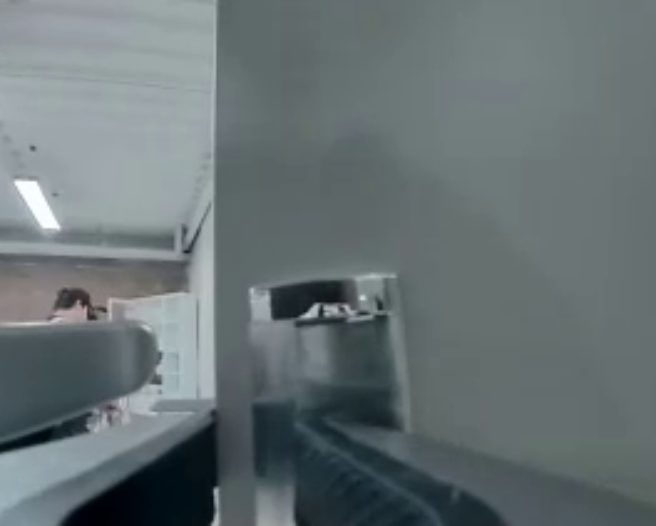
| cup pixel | No cup visible |
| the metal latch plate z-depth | 0.11 m |
